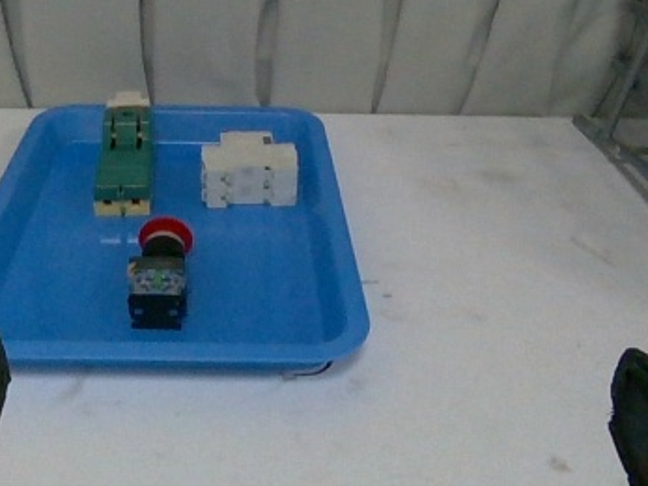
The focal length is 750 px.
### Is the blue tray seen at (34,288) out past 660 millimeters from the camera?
No

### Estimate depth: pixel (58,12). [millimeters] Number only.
631

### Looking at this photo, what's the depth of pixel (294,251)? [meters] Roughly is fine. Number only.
0.57

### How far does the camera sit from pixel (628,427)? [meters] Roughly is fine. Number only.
0.10

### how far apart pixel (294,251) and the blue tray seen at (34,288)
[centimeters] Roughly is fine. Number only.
19

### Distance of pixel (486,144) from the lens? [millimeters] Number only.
739

